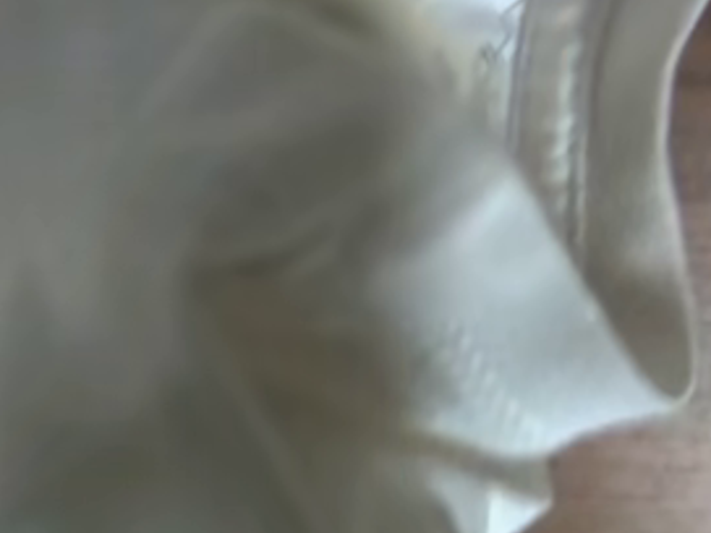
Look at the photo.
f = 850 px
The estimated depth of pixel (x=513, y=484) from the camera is 17 cm.
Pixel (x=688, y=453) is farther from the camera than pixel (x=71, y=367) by 3 cm.
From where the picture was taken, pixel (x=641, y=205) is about 14 cm away.
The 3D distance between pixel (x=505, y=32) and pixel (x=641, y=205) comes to 4 cm.
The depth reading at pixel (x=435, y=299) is 15 cm.
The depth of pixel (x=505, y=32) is 13 cm.
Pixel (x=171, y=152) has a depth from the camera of 14 cm.
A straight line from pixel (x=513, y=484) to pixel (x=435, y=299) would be 4 cm long.
